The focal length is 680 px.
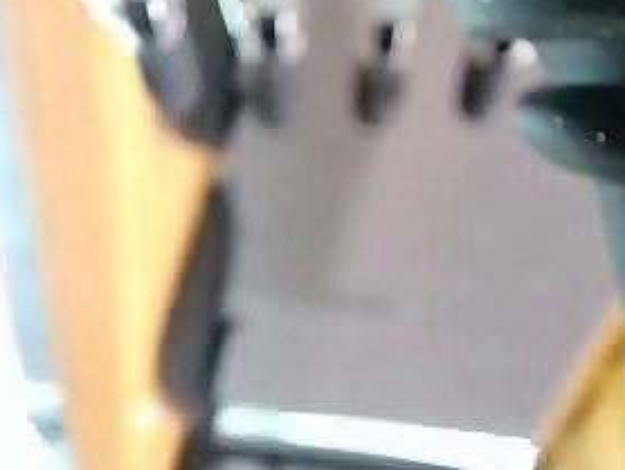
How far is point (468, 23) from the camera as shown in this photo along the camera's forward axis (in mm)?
85

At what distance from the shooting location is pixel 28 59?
1.022 feet

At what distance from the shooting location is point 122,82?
12.91 inches

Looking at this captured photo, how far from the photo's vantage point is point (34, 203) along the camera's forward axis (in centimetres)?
36.7

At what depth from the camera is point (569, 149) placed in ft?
0.258

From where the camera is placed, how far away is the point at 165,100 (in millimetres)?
157

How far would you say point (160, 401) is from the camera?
1.962ft
